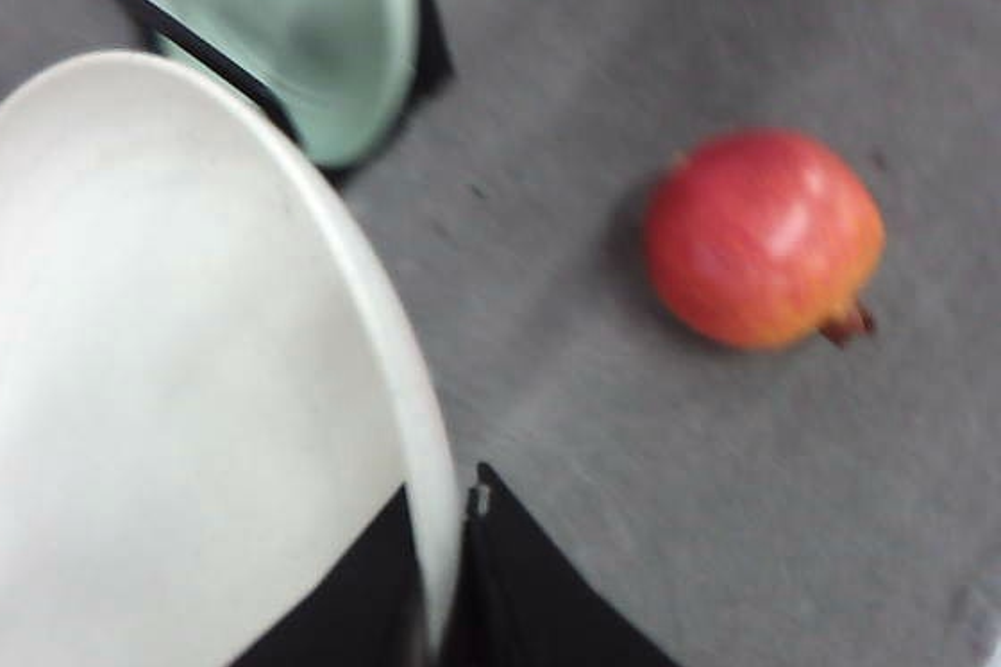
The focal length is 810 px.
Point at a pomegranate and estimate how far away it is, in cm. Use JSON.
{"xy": [764, 235], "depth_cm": 26.8}
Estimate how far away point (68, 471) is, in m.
0.206
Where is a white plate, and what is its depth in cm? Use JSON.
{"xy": [156, 396], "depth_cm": 18.1}
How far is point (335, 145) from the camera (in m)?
0.343
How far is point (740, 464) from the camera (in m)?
0.312
